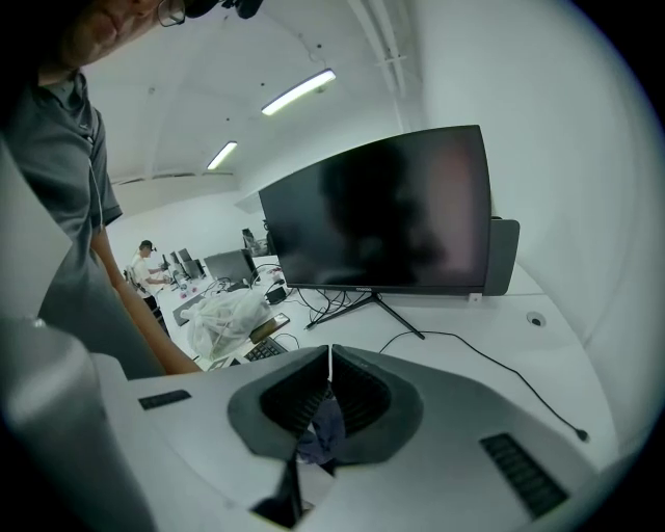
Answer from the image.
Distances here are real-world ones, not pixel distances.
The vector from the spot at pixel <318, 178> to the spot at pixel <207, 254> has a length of 4.27 m.
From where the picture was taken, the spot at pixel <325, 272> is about 0.47 m away.
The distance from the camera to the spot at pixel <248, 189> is 3.80 m.
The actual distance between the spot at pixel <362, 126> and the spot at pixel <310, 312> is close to 3.19 m.
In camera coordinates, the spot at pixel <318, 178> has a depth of 0.36 m.
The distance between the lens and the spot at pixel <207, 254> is 3.32 m.
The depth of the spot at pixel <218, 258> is 1.06 m.
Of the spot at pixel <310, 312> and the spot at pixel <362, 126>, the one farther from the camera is the spot at pixel <362, 126>.
